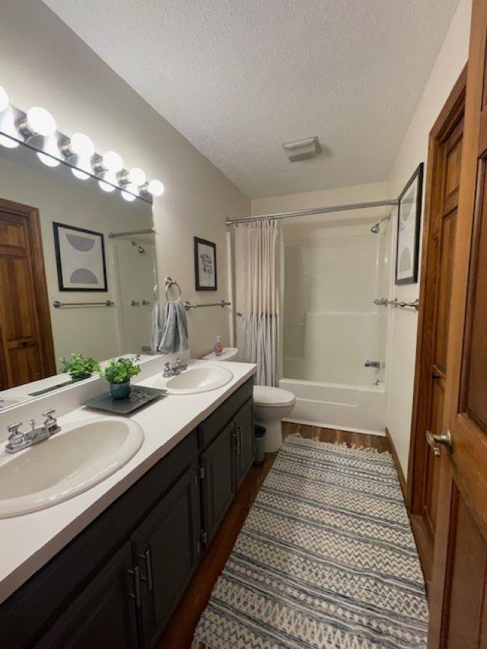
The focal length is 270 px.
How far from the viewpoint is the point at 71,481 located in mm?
695

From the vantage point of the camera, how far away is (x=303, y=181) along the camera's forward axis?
258 cm

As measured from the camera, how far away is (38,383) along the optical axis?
3.43 feet

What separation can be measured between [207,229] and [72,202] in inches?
46.9

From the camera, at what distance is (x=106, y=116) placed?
1305 millimetres

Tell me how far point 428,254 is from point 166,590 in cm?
179

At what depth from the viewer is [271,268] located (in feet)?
8.34

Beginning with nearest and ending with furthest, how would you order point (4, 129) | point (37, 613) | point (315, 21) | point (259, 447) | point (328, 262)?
1. point (37, 613)
2. point (4, 129)
3. point (315, 21)
4. point (259, 447)
5. point (328, 262)

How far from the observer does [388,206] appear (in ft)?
8.38

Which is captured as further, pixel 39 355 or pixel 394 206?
pixel 394 206

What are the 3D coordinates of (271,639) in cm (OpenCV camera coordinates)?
(11, 119, 101)

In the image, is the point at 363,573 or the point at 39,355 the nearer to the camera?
the point at 39,355

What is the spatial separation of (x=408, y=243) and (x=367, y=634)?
1927mm

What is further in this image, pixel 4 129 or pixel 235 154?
pixel 235 154

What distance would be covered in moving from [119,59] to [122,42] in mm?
98

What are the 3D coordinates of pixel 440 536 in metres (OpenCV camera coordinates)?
(0.57, 0.61, 0.77)

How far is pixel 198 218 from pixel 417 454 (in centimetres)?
212

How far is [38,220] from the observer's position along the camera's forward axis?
40.3 inches

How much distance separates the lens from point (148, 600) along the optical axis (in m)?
0.85

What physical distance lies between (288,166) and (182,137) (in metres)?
0.90

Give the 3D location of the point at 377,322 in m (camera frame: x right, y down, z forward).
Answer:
(1.45, -0.02, 2.88)

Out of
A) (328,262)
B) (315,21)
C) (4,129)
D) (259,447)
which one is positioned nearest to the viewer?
(4,129)

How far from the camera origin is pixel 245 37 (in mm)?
1139
